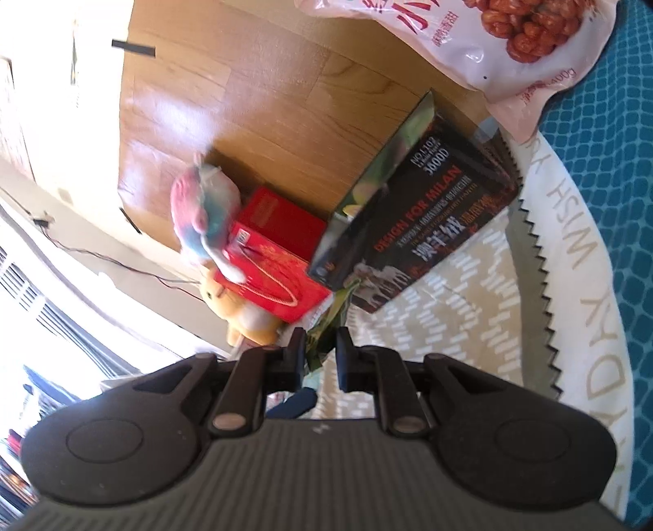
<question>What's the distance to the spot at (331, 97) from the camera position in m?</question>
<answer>0.360 m</answer>
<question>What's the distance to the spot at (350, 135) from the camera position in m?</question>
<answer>0.404 m</answer>
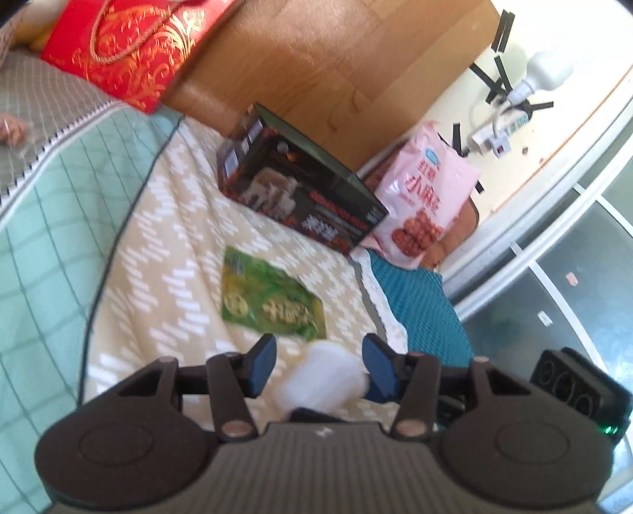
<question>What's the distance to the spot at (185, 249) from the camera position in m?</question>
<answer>0.177 m</answer>
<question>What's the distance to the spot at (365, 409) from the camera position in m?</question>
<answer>0.213 m</answer>
